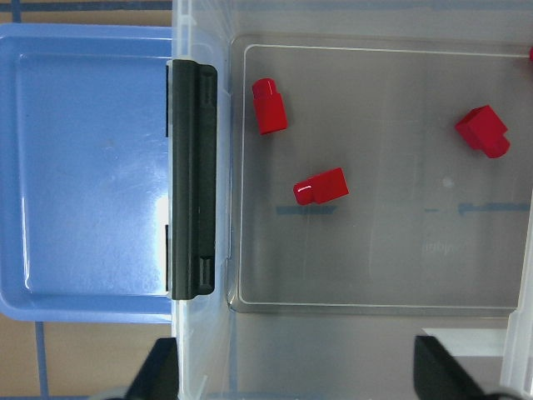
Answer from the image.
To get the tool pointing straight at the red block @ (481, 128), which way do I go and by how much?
Jog 22.6 cm right and 11.0 cm up.
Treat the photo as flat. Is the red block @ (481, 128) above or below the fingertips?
In the photo, the red block @ (481, 128) is above the fingertips.
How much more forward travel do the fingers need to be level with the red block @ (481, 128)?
Around 28.3 cm forward.
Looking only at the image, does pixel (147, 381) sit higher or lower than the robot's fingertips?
In the image, pixel (147, 381) appears lower than the robot's fingertips.
